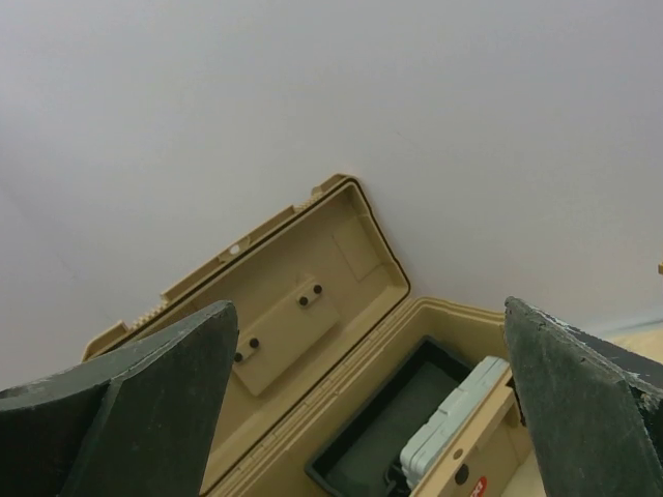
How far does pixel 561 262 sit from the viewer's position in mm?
698

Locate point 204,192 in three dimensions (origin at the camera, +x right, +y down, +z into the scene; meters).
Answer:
(-0.214, -0.096, 0.787)

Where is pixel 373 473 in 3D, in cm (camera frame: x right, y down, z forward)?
(6.0, 31.9, 62.6)

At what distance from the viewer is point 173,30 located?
2.171 feet

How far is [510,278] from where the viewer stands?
73.4cm

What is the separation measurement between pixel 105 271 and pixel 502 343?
0.77 metres

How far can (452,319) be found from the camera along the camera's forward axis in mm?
690

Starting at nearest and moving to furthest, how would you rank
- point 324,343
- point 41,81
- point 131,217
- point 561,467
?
point 561,467, point 324,343, point 41,81, point 131,217

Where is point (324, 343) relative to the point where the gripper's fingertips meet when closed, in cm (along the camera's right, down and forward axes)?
(-2.0, 11.7, 54.2)

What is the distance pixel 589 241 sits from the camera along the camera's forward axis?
66.9 cm

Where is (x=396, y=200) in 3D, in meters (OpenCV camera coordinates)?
(0.104, -0.076, 0.709)

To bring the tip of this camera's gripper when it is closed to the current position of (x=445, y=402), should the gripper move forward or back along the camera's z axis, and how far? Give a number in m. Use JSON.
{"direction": "forward", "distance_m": 0.409}

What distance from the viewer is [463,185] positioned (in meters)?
0.67

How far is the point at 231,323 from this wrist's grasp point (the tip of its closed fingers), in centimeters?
4.3

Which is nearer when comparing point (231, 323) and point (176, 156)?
point (231, 323)

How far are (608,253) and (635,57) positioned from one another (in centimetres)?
28.9

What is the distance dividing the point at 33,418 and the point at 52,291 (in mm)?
1012

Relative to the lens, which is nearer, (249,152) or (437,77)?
(437,77)

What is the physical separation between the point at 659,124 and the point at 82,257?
40.12 inches

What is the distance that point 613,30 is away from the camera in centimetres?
52.6

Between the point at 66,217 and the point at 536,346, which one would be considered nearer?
the point at 536,346

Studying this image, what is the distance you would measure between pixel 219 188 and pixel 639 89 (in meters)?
0.64

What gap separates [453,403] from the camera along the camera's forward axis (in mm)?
551

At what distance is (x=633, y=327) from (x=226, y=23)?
2.609ft

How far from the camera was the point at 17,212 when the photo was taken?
91.7 cm

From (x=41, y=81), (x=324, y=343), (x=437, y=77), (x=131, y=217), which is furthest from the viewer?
(x=131, y=217)

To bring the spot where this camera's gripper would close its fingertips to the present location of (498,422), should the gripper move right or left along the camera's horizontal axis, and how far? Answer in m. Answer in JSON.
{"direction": "right", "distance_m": 0.180}
